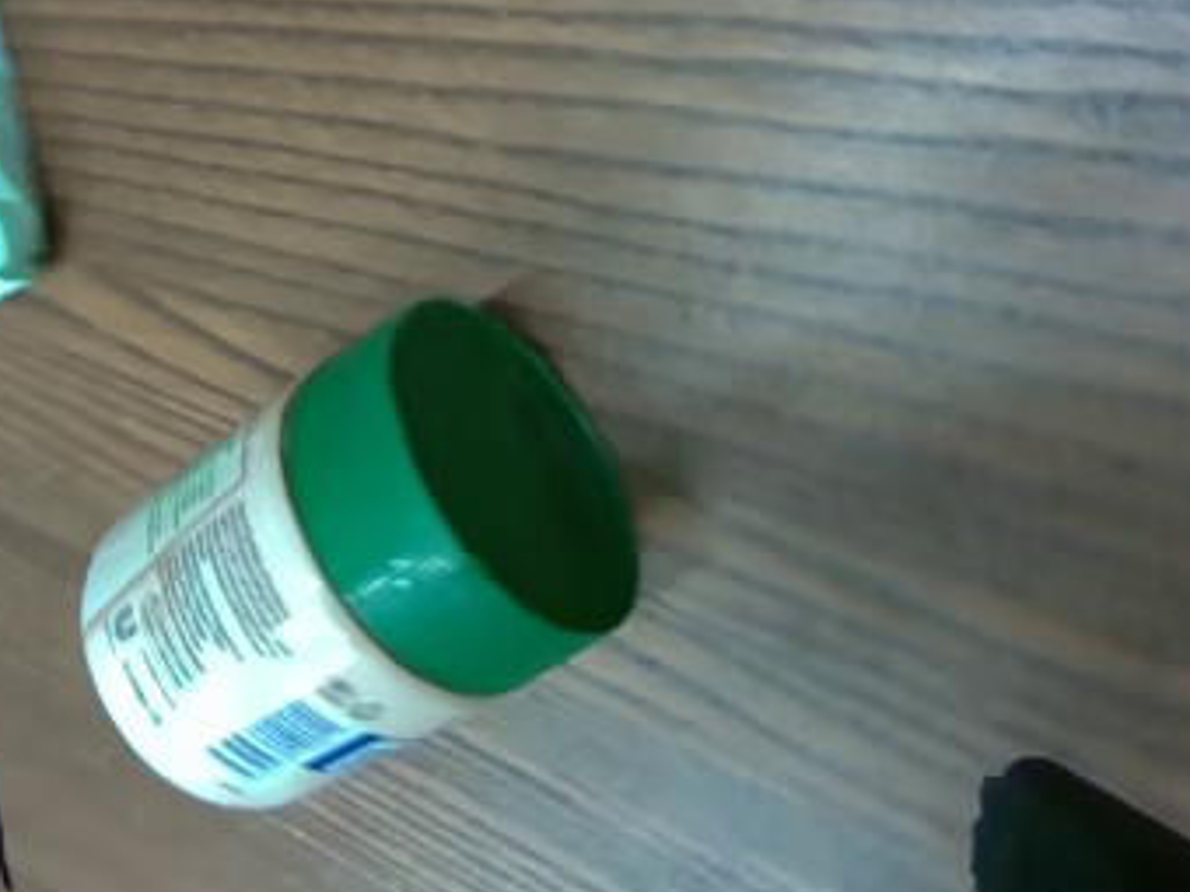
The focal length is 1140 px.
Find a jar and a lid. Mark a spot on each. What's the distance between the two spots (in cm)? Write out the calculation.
Jar: pixel (379, 561), depth ≈ 16.6 cm
Lid: pixel (449, 463), depth ≈ 17.2 cm
Offset in the image plane ≈ 1.7 cm
Depth offset = 17.2 - 16.6 = 0.6 cm
Distance = sqrt(offset in the image plane^2 + depth offset^2) = sqrt(1.7^2 + 0.6^2) = 1.8 cm
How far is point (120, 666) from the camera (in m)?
0.19
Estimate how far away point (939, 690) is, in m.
0.20
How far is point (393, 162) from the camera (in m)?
0.23
